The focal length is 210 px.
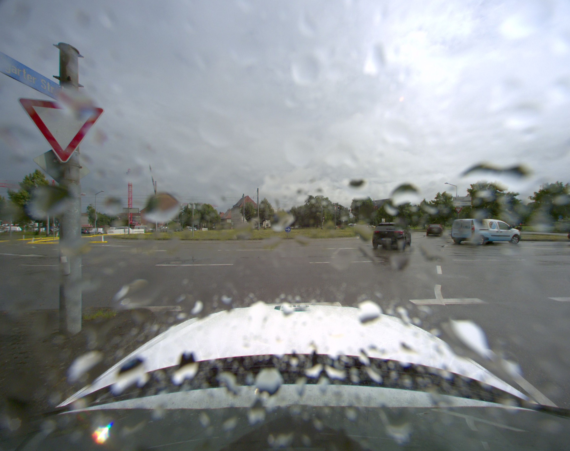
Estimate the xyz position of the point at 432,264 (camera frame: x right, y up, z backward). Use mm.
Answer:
(5311, -1460, -7904)

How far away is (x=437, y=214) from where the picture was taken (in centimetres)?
5009

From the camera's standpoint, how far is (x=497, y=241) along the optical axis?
15.0 metres

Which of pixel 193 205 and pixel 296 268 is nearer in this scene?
pixel 296 268

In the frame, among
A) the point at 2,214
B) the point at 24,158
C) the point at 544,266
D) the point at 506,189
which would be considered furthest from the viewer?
the point at 2,214

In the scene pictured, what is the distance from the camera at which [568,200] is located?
48.9 metres

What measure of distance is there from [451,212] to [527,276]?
51.3m

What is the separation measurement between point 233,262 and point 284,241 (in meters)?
9.38

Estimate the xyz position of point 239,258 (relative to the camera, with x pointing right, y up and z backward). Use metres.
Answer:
(-2.19, -1.49, -9.47)

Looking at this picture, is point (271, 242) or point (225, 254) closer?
point (225, 254)

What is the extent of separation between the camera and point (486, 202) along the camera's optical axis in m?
40.3

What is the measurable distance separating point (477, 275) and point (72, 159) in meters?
9.19

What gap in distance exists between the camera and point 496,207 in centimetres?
3690

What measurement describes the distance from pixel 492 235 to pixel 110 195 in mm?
20362

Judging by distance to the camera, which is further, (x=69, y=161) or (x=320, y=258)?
(x=320, y=258)

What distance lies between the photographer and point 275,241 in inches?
673

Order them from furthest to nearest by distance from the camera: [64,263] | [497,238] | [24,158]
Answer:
[497,238] > [64,263] > [24,158]

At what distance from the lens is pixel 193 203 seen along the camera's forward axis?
64.9 feet

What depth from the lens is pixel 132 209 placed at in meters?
31.9

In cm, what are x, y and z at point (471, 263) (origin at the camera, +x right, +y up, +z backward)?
(692, -146, -811)

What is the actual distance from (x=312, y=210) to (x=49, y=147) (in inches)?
3034

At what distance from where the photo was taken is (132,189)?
10.1 ft

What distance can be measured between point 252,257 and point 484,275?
8.01m
